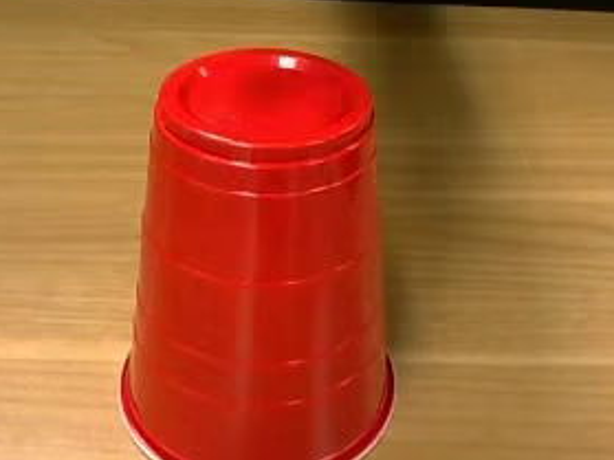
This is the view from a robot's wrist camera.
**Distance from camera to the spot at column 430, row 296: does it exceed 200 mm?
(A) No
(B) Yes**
B

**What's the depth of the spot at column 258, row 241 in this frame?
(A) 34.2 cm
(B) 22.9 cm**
B

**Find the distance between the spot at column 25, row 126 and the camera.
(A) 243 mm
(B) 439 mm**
B

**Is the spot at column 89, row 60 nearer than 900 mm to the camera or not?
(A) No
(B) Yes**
B

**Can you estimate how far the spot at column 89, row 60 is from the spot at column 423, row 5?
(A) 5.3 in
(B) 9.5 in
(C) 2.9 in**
B

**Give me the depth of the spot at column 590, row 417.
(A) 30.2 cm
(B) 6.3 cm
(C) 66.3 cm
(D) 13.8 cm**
A

